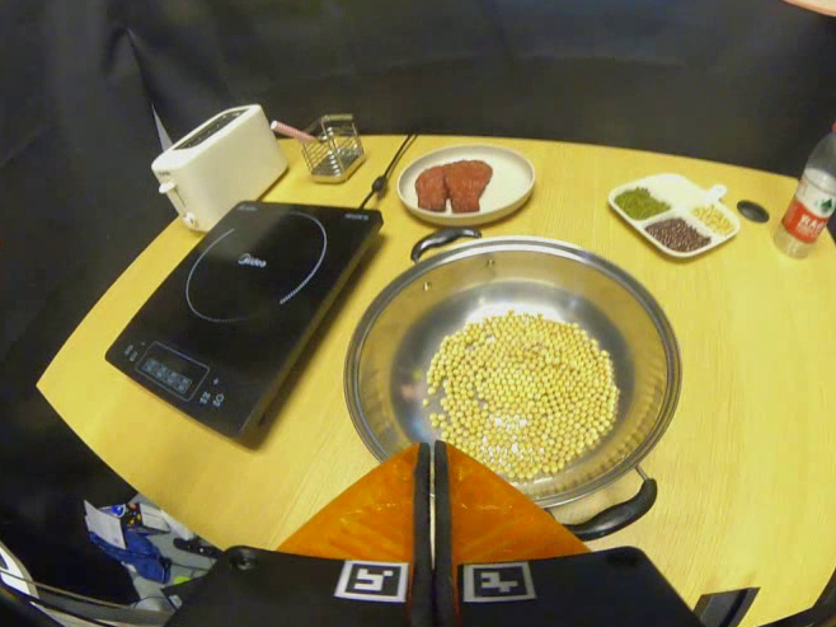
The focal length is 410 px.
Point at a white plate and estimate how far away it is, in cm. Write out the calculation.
Location: (508, 188)
Endpoints: (397, 185), (532, 185)
Size in the image = 532 - 397 = 135 px
Actual size ≈ 20.5 cm
Depth = focal length * actual size / size in the image = 410 * 20.5 / 135 = 62.3 cm
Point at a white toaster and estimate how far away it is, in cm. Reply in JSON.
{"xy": [220, 165], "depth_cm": 57.1}
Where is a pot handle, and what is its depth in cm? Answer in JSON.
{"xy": [440, 235], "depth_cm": 48.1}
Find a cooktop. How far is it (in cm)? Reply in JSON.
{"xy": [209, 344], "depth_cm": 38.1}
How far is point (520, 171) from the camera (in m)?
0.60
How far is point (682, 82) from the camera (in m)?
0.52
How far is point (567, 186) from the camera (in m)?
0.58
